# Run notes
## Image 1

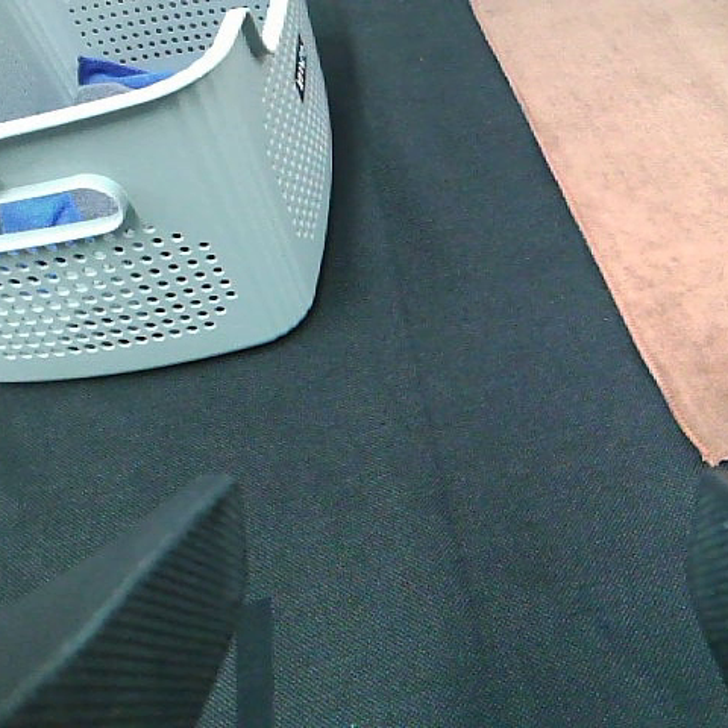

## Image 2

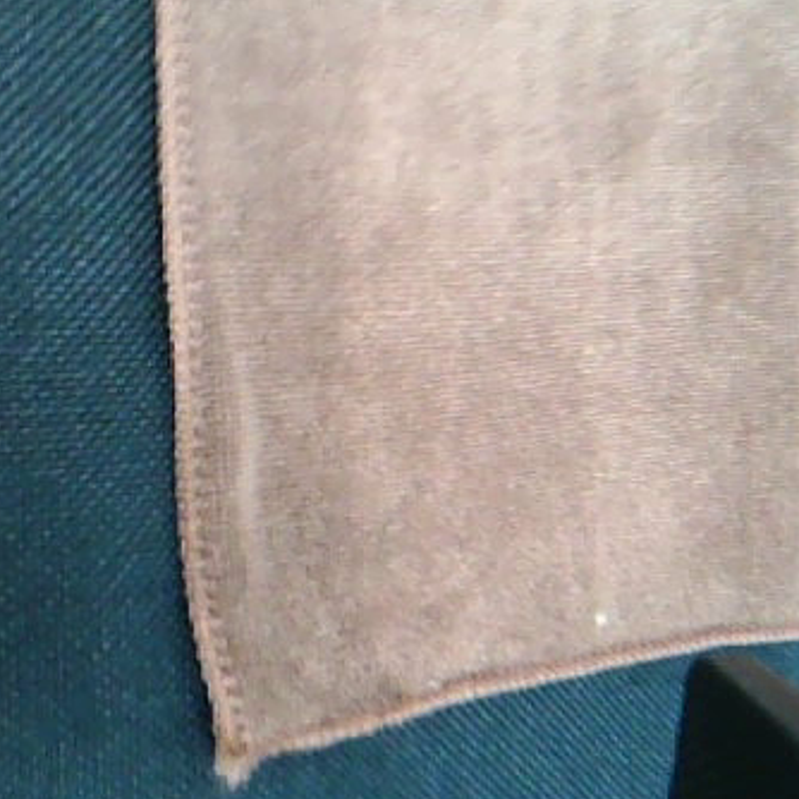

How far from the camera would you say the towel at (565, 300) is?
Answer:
0.226 metres.
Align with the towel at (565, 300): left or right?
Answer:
For the towel at (565, 300), it's right.
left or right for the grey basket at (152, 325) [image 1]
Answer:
The grey basket at (152, 325)? left.
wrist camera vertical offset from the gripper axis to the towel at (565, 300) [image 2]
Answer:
I'd say 0.016 metres up.
